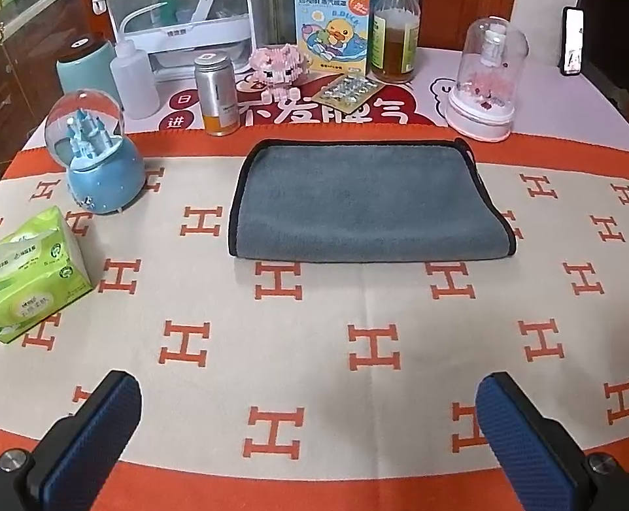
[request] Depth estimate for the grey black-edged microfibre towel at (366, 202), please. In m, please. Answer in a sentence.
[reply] It's 0.447 metres away.
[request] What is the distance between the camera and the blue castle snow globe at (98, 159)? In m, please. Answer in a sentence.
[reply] That's 0.405 metres.
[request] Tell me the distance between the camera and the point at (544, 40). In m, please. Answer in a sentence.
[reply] I'd say 0.689 metres.
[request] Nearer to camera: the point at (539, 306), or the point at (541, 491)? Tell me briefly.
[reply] The point at (541, 491), by the look of it.
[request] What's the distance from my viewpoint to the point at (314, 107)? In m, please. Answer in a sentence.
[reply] I'd estimate 0.582 metres.
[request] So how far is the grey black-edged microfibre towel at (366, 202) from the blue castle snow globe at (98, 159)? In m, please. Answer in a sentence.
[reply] They're about 0.312 metres apart.
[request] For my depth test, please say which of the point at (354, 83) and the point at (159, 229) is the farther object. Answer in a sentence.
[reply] The point at (354, 83) sits farther back.
